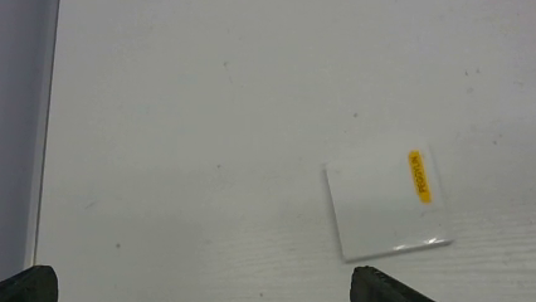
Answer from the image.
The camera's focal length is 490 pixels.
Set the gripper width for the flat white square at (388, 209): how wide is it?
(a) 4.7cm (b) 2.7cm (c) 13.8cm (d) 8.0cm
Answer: d
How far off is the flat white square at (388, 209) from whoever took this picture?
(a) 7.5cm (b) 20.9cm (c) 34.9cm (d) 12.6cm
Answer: c
